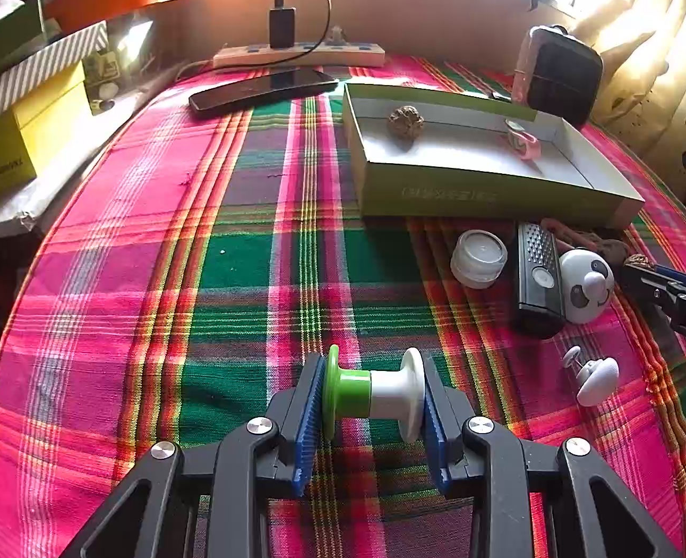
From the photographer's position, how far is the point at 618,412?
0.113 metres

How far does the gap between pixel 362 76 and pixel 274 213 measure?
0.982 ft

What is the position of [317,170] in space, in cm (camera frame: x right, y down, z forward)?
(-1.8, -7.4, 21.8)

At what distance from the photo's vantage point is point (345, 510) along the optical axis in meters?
0.095

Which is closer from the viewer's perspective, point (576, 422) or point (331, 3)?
point (576, 422)

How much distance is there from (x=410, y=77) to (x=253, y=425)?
0.461m

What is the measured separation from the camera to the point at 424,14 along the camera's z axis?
17.87 inches

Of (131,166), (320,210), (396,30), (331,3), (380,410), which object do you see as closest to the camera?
(380,410)

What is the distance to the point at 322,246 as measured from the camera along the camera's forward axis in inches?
6.81

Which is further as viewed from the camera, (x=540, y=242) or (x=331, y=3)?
(x=331, y=3)

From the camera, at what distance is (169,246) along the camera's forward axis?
0.555 ft

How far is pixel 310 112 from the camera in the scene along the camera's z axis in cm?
28.2

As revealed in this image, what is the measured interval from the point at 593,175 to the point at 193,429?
1.192 feet

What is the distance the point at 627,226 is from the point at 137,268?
14.18 inches

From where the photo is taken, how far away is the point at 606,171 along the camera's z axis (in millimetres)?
219

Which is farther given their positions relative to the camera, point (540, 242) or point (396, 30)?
point (396, 30)

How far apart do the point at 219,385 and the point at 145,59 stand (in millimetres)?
553

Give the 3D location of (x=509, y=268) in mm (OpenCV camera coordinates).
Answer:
(93, -6, 168)

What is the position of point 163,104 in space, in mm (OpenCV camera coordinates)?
(-217, -205, 308)

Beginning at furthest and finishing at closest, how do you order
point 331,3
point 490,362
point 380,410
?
point 331,3
point 490,362
point 380,410

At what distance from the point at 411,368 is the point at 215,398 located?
0.256ft

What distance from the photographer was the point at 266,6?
436 millimetres

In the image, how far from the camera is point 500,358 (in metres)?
0.135
